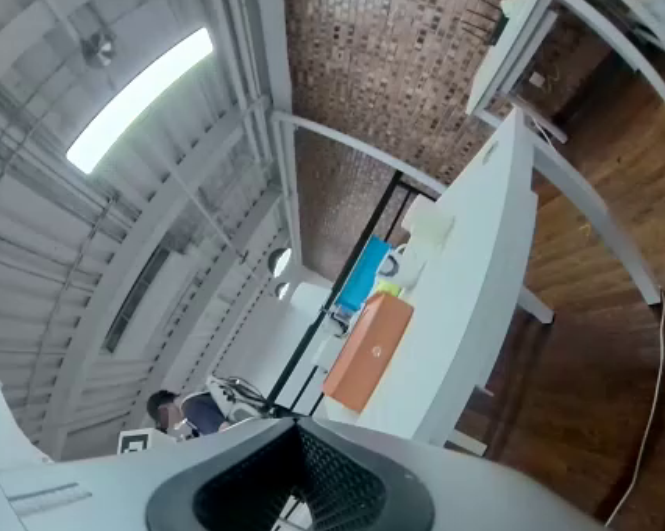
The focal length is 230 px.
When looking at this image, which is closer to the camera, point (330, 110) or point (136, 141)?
point (136, 141)

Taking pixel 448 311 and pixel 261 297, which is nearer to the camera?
pixel 448 311

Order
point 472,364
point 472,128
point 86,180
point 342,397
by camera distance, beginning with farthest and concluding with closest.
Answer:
point 472,128 > point 86,180 > point 342,397 > point 472,364

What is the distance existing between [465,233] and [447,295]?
0.471ft

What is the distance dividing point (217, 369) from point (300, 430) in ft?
14.75

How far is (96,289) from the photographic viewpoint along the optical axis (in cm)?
166.6

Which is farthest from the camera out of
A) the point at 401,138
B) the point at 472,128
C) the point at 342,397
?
the point at 401,138

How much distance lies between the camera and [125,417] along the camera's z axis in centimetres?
262.4

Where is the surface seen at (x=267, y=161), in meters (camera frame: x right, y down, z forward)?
(-0.918, -1.569, 3.339)

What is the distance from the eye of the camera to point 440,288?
0.41 m

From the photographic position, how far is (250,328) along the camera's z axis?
3.93 meters

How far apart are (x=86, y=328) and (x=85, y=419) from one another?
1695mm

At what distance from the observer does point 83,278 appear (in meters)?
1.52

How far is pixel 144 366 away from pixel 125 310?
1.55 m

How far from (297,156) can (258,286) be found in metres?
2.32

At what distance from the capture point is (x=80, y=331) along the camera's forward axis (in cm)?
151.7

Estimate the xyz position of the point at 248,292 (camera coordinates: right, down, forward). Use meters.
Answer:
(-1.534, 0.485, 4.129)

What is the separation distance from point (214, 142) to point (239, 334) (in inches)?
122.06

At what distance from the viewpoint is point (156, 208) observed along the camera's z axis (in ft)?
6.57

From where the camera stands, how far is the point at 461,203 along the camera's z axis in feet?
1.82

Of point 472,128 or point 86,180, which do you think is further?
point 472,128

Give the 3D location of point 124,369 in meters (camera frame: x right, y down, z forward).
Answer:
(-3.023, 1.452, 2.403)

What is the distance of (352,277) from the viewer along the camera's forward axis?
123.2 centimetres
